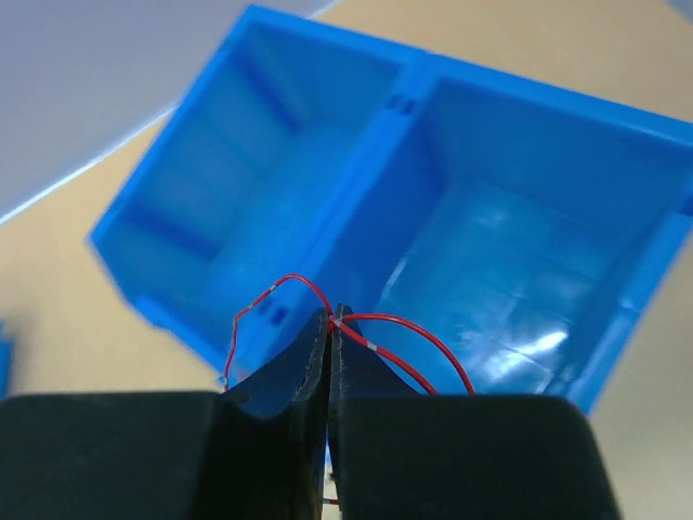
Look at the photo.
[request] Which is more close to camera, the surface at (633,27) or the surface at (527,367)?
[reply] the surface at (527,367)
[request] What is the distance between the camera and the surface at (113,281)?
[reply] about 30.9 cm
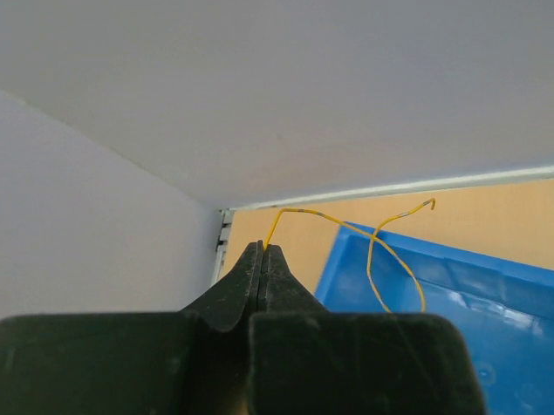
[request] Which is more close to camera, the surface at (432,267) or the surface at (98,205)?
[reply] the surface at (432,267)
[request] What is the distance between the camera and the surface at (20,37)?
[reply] about 27.0 cm
